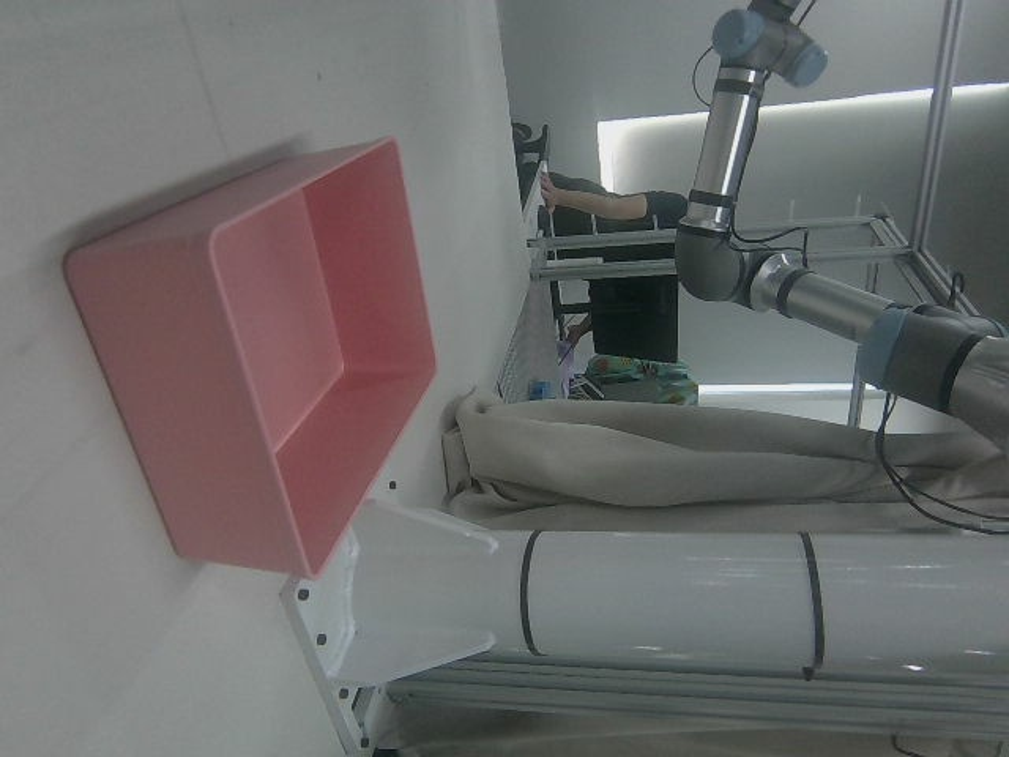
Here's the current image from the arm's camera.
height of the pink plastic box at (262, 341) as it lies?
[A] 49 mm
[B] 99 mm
B

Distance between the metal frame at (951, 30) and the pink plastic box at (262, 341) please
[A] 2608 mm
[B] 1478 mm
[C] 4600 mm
B

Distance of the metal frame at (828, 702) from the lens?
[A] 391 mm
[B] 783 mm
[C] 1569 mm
B

